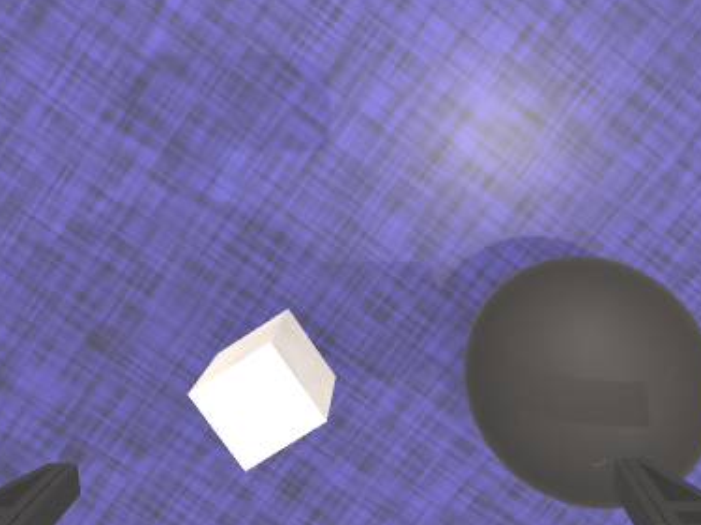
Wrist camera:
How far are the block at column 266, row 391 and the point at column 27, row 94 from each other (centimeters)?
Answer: 12.0 cm
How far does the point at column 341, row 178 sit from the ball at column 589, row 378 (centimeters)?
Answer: 9.6 cm
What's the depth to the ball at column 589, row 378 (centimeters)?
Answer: 12.4 cm
